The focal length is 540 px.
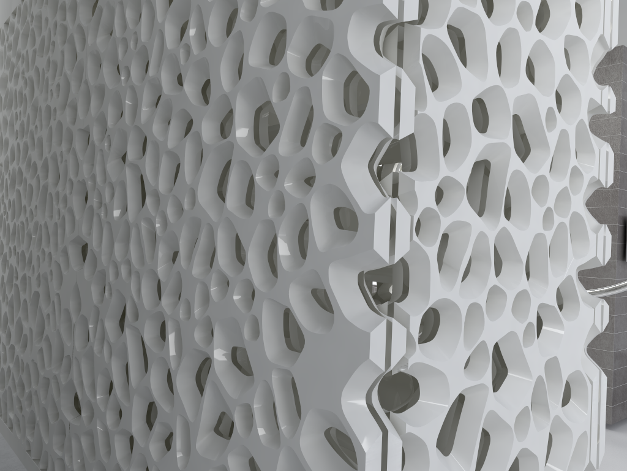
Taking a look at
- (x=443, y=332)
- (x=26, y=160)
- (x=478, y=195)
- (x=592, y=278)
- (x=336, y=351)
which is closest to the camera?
(x=336, y=351)

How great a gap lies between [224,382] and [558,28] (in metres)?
1.52

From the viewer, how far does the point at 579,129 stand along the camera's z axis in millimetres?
1852

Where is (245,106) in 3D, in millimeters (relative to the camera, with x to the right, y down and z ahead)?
(-205, -387, 1631)

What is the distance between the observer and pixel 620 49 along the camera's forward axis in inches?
159

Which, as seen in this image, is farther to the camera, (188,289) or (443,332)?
(188,289)

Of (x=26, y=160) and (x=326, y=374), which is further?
(x=26, y=160)

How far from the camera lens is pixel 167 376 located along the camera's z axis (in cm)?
215

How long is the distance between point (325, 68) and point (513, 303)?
0.90m

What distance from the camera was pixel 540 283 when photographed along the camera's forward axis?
5.55ft

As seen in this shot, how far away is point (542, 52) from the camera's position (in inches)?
65.7

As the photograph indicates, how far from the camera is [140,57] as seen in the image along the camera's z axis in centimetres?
226

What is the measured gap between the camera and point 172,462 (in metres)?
1.85

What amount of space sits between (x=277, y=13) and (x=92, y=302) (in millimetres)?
1657

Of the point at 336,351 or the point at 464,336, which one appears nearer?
the point at 336,351

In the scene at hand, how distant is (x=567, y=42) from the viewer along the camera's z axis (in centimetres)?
181

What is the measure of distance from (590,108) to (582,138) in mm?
139

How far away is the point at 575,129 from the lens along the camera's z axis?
1.78 meters

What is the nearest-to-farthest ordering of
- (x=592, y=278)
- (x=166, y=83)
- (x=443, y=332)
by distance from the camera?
(x=443, y=332) → (x=166, y=83) → (x=592, y=278)

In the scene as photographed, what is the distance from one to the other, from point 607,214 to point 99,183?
354cm

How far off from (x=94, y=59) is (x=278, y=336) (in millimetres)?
1954

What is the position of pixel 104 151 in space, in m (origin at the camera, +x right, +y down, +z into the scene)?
(-0.95, -0.38, 2.48)

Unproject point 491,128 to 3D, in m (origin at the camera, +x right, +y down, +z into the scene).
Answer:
(0.51, -0.30, 1.54)
